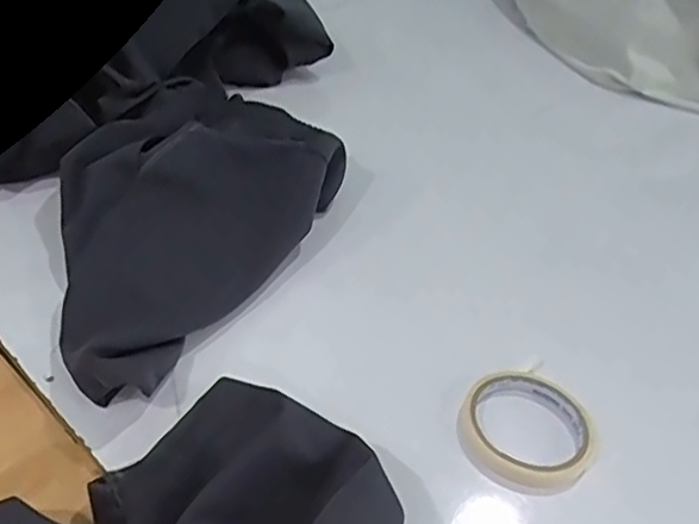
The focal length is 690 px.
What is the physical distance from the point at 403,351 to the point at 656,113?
92.9 centimetres

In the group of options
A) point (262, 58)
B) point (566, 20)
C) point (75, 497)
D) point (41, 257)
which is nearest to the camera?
point (75, 497)

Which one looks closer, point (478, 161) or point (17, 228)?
point (17, 228)

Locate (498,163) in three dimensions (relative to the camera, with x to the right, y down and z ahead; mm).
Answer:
(282, -186, 1305)

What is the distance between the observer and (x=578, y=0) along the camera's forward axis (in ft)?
3.421

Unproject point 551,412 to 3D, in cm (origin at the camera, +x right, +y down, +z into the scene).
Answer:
(15.1, 11.3, 51.4)

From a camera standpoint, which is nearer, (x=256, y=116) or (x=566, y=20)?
(x=256, y=116)

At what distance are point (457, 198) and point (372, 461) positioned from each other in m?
1.072

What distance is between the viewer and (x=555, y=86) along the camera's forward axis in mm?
1050

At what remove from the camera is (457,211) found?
1.452 metres

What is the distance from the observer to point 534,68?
1.090 m

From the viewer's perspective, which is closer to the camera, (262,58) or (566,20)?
(262,58)

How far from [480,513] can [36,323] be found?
1.174 feet

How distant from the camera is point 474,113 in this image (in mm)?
1265

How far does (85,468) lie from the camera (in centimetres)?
45.3

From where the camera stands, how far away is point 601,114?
1024mm

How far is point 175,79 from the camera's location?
715mm

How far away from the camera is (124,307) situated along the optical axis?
1.698 feet

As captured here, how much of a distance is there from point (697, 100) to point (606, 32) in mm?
161

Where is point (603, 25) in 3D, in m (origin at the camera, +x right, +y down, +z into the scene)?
(0.375, -0.349, 1.016)

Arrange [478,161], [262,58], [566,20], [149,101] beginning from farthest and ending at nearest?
[478,161], [566,20], [262,58], [149,101]

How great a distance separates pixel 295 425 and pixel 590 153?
865mm

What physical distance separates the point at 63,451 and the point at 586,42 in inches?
36.20
